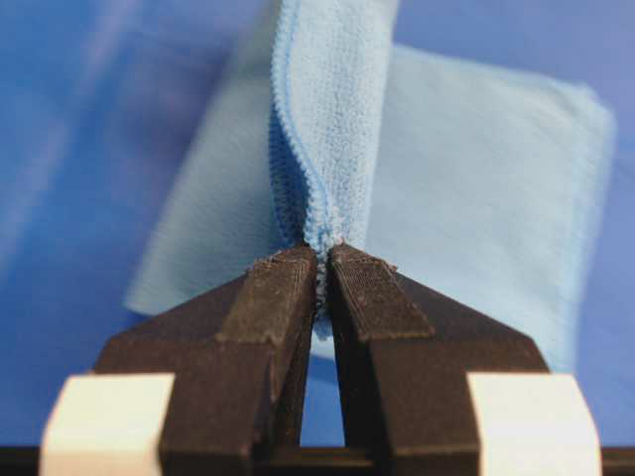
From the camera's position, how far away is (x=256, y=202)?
0.26 metres

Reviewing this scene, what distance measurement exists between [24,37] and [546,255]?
246 millimetres

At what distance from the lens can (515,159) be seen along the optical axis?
0.855 feet

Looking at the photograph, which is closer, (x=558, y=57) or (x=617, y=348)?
(x=617, y=348)

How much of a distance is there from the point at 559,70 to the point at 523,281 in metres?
0.11

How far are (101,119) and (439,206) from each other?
0.484 feet

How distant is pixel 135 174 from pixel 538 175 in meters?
0.17

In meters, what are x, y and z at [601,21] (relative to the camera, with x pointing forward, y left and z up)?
(0.306, -0.144, 0.104)

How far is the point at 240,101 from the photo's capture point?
10.93 inches

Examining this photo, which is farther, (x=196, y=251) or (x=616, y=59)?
(x=616, y=59)

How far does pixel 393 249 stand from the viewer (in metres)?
0.24

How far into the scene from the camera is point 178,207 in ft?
0.85

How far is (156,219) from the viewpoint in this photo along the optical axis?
0.26 meters

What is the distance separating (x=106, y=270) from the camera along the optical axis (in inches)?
9.72

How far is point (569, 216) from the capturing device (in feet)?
0.84

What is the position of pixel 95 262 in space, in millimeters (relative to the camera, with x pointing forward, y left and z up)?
(248, 83, -11)

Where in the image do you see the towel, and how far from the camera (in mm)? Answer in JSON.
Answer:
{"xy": [475, 188], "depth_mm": 255}

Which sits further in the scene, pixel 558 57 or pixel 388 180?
pixel 558 57
